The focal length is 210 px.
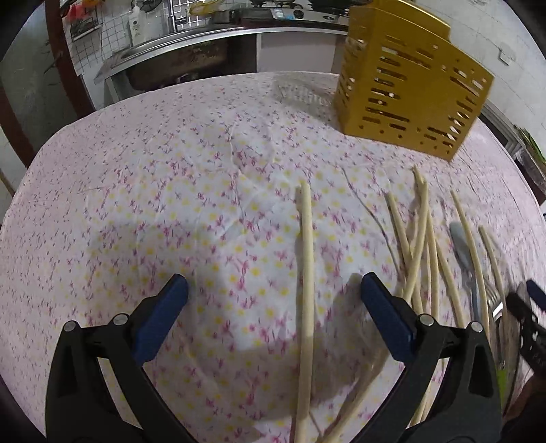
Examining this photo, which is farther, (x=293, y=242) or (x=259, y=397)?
(x=293, y=242)

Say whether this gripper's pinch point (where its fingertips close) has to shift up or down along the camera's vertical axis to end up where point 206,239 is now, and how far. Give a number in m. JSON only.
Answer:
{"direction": "up", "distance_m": 0.022}

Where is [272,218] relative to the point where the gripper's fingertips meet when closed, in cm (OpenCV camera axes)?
(0.0, -3.4, 0.1)

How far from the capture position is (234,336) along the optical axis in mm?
94

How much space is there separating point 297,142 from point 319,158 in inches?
0.96

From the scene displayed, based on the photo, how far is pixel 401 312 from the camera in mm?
69

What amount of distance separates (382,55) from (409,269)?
163 millimetres

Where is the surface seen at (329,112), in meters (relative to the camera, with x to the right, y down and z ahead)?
(0.062, -0.115, 0.205)

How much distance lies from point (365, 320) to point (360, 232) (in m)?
0.056

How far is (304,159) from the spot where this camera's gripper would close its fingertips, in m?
0.089

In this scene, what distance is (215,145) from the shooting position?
0.165 metres

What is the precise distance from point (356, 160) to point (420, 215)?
7.1 centimetres

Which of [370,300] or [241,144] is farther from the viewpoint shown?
[241,144]

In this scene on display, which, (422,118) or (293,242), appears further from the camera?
(422,118)

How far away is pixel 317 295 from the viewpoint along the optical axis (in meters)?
0.108

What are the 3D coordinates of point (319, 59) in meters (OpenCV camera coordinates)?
(0.254, -0.865, 0.894)

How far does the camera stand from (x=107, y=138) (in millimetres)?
182

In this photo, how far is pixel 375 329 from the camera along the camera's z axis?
0.315ft

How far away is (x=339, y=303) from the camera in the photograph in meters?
0.105

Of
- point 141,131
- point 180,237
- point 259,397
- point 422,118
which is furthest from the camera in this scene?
point 141,131

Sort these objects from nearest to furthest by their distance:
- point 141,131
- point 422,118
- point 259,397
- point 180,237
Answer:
point 259,397, point 180,237, point 422,118, point 141,131

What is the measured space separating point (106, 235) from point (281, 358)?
0.140m

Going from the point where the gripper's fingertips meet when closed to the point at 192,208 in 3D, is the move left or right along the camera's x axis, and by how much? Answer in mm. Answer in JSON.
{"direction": "left", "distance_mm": 53}

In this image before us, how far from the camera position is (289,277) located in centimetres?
11.3

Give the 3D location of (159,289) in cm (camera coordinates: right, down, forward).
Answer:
(-6.5, 4.2, 10.4)

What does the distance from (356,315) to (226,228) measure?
9.2 centimetres

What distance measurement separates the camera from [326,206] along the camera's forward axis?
0.452 feet
